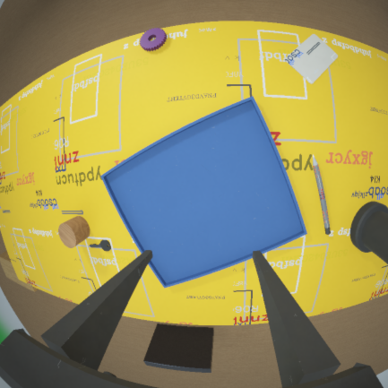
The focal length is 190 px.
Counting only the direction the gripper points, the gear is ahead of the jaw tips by 0.096 m.
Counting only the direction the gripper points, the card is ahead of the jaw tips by 0.100 m.
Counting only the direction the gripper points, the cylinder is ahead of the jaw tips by 0.074 m.
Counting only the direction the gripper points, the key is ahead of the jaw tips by 0.111 m.
